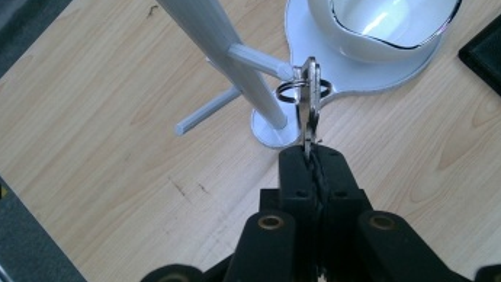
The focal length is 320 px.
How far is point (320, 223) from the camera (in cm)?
8.3
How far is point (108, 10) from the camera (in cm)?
39.2
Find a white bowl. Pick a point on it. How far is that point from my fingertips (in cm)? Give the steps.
Where the fingertips would meet: at (303, 175), depth ≈ 11.4 cm
White bowl: at (379, 18), depth ≈ 32.8 cm
Forward = object depth − fingertip depth = 32.8 − 11.4 = 21.4 cm
Right of the fingertips ≈ 9.8 cm
Down from the fingertips ≈ -15.0 cm
Total distance = √(forward² + right² + down²) = √(21.4² + 9.8² + (-15.0)²) = 27.9 cm
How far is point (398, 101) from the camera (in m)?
0.33
